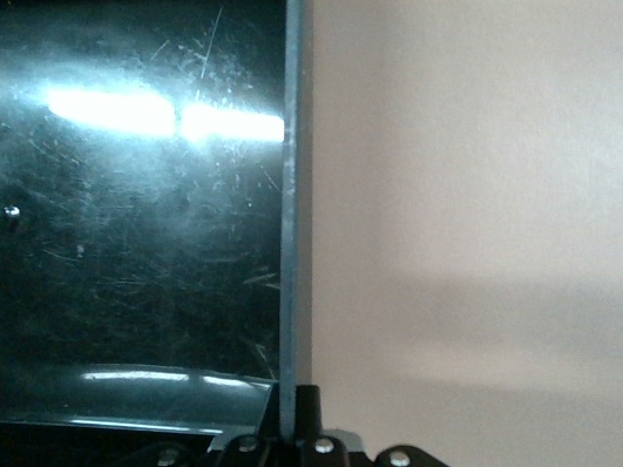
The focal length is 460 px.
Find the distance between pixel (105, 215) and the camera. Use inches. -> 8.7
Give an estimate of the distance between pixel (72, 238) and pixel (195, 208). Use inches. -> 2.5
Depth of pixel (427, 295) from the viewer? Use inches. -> 8.2
